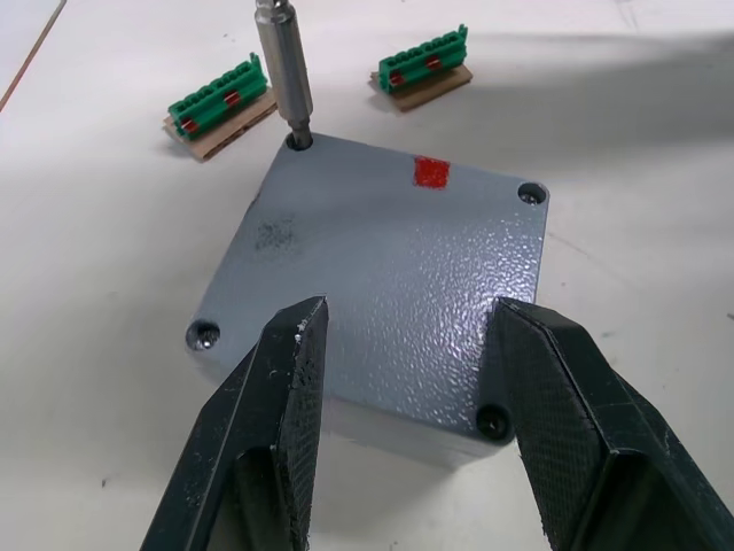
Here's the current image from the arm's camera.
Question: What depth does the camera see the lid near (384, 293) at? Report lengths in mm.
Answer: 107

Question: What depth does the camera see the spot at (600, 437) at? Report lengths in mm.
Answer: 56

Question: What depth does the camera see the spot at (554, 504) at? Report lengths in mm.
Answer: 69

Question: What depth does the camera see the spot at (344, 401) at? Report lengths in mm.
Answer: 95

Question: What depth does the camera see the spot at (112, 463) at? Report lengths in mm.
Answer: 141

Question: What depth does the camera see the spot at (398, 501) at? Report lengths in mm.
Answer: 135

